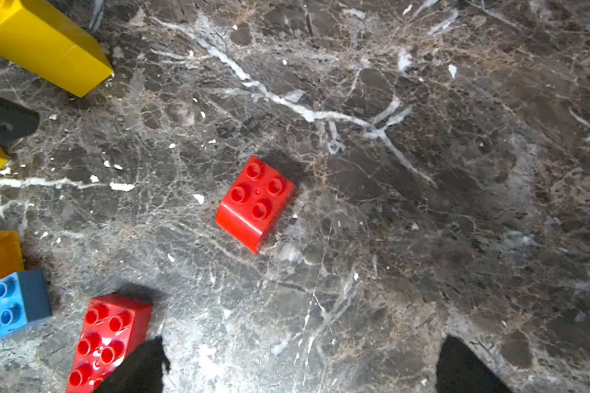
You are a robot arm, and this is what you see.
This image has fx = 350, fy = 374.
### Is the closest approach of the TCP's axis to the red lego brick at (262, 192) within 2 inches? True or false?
True.

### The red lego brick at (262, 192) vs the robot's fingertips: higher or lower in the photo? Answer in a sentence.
In the photo, the red lego brick at (262, 192) appears higher than the robot's fingertips.

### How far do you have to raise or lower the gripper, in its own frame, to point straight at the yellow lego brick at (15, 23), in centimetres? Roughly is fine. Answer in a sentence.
For the arm to point straight at the yellow lego brick at (15, 23), its up/down shift in the gripper's own frame is 7 centimetres up.

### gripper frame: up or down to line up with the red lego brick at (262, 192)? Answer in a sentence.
For pointing at the red lego brick at (262, 192), the required vertical shift in the gripper frame is down.

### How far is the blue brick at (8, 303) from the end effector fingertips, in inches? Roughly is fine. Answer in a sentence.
The straight-line distance between the gripper tips and the blue brick at (8, 303) is 9 inches.

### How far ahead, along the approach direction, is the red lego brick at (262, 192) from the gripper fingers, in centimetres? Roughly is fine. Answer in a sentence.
In the gripper's forward direction, the gap from the tips to the red lego brick at (262, 192) measures 11 centimetres.

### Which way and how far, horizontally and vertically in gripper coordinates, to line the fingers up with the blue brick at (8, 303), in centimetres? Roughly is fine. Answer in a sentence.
The in-plane displacement from the gripper axis to the blue brick at (8, 303) amounts to 18 centimetres left and 9 centimetres down.

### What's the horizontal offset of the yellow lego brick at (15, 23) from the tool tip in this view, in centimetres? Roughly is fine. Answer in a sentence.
The TCP must translate sideways to align with the yellow lego brick at (15, 23), by 15 centimetres left.

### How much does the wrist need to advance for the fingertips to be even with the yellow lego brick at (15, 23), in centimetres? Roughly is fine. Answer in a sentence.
Depth-wise, along the approach, the yellow lego brick at (15, 23) lies in front of the fingers by 14 centimetres.

